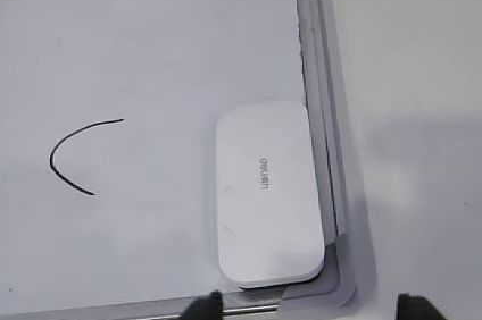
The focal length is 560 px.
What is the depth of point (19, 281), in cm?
35.9
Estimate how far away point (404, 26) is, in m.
0.450
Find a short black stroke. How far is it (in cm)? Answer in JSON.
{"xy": [106, 123], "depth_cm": 41.7}
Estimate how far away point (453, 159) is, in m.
0.386
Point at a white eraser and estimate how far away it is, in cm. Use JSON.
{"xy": [269, 219], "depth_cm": 32.9}
